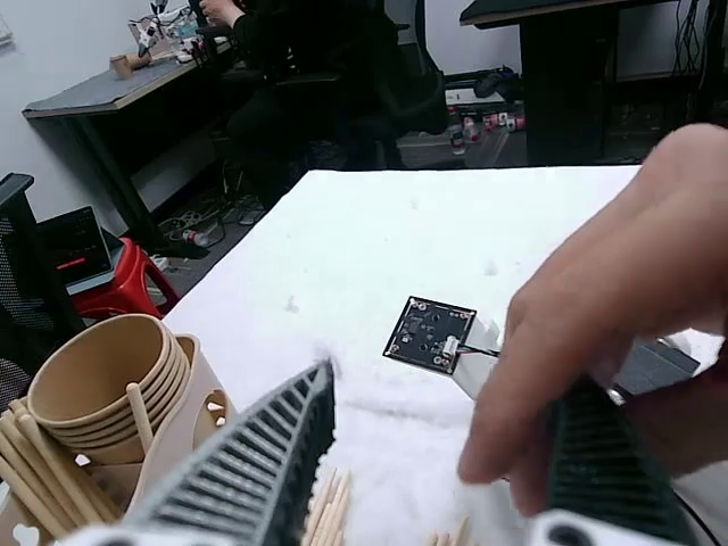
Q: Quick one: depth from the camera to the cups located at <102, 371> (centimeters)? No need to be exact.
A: 30
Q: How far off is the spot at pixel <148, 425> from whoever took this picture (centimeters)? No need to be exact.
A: 25
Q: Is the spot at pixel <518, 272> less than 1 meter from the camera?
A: yes
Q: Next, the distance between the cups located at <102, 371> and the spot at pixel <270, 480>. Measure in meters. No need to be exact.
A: 0.25
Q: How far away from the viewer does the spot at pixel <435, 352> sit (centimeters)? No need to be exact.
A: 26
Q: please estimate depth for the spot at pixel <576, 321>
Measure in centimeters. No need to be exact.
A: 11
